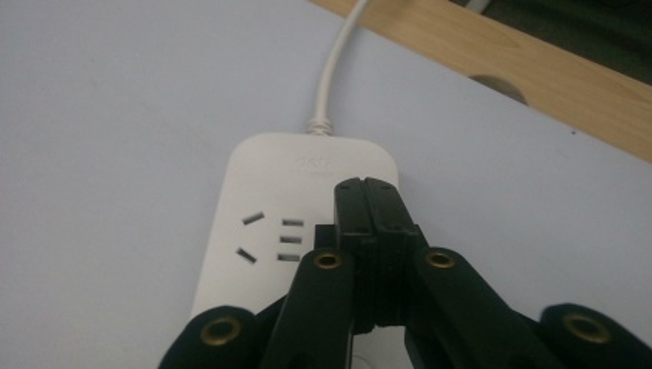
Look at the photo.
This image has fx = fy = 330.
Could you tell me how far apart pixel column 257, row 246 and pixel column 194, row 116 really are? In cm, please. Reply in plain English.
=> The distance of pixel column 257, row 246 from pixel column 194, row 116 is about 10.0 cm.
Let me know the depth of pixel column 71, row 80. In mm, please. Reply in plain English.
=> Pixel column 71, row 80 has a depth from the camera of 191 mm.
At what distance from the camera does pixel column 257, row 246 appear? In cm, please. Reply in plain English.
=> The distance from the camera to pixel column 257, row 246 is 11.8 cm.
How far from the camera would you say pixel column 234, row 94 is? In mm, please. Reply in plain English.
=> Pixel column 234, row 94 lies at roughly 191 mm from the camera.
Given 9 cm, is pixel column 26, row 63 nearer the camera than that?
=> No
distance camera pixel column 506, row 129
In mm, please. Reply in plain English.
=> Measured from the camera, pixel column 506, row 129 is 191 mm away.
